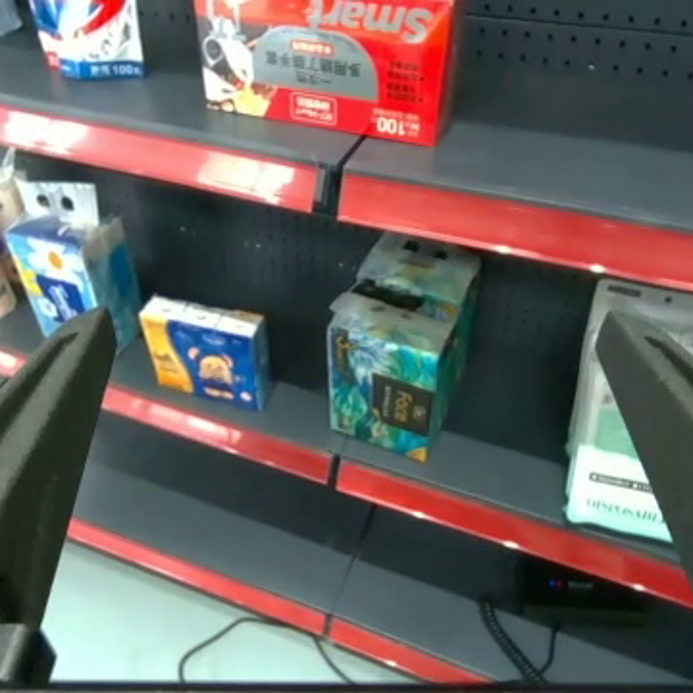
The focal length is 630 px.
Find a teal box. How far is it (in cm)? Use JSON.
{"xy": [72, 256], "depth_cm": 80.6}
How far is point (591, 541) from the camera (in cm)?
71.0
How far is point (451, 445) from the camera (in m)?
0.815
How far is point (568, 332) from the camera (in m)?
0.862
